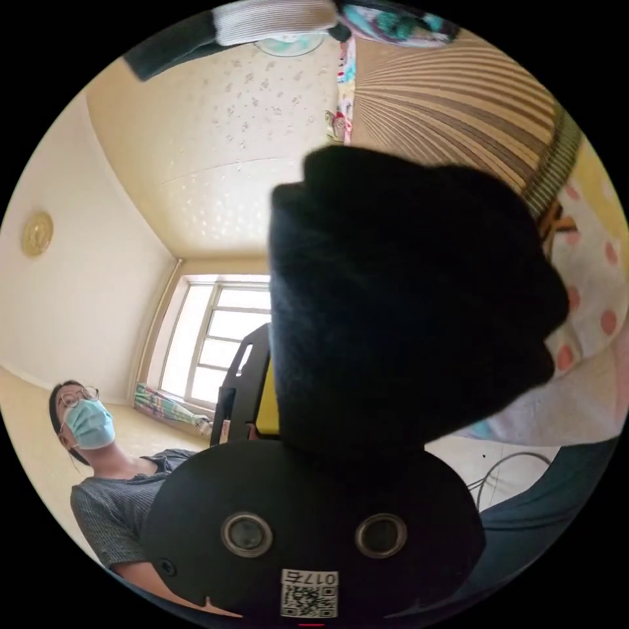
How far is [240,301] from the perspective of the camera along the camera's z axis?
2378 mm

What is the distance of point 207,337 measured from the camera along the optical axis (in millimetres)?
2166

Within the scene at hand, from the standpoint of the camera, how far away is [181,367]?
6.705 ft

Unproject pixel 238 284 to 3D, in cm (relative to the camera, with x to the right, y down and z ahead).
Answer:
(-104.2, -50.6, 243.2)

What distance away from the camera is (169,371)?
202.1 cm

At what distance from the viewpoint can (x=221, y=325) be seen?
88.32 inches

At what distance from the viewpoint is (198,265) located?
2.342m

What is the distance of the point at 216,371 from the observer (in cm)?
201.3

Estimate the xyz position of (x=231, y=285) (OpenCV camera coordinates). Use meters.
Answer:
(-1.146, -0.492, 2.436)

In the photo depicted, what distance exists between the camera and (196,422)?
1511 millimetres

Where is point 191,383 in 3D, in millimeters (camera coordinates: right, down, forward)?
(-1523, 804, 1941)

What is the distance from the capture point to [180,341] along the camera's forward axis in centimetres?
216.9
